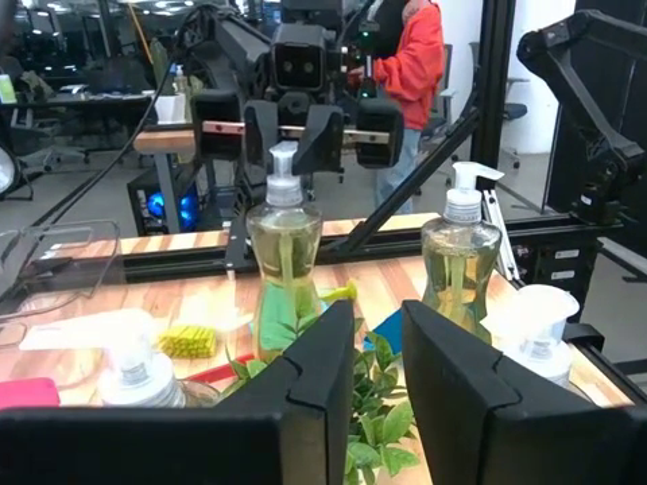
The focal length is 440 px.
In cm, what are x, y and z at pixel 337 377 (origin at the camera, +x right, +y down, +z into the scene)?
(0.2, 2.1, 6.8)

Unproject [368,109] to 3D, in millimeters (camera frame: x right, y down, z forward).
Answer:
(41, -121, 396)

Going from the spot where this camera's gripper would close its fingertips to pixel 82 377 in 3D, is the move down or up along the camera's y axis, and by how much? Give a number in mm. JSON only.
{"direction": "down", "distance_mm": 131}

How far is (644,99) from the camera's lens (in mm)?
2170

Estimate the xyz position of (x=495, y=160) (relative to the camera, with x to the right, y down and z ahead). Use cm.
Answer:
(27.2, -12.9, 67.9)

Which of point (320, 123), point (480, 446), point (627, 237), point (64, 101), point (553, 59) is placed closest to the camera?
point (480, 446)

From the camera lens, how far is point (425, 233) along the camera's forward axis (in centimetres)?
35.3

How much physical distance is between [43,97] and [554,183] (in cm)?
412.0

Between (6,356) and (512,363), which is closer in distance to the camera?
(512,363)

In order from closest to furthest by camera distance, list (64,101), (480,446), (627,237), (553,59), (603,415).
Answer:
(603,415) → (480,446) → (553,59) → (627,237) → (64,101)

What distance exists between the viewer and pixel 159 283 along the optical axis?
2.249ft

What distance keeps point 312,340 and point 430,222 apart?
0.960 feet

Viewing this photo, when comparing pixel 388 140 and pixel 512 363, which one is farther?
pixel 388 140

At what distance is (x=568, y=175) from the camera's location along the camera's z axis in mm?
2772

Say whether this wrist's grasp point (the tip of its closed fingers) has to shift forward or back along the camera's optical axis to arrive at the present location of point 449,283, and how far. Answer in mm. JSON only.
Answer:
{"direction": "forward", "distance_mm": 247}

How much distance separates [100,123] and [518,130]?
11.973 ft

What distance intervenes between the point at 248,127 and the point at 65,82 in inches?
167.50

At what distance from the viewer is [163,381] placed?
0.530ft

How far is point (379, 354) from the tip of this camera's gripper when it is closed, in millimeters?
316

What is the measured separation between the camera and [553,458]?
43 mm

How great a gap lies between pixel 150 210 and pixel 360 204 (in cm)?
146.4

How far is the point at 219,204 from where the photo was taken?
2830mm

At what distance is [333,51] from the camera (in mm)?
394

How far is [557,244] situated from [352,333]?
77.5 cm

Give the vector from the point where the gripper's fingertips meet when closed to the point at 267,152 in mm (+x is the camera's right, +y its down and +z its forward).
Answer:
(-60, -94, 253)

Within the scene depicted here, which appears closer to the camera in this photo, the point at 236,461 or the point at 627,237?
the point at 236,461

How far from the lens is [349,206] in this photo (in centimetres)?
320.0
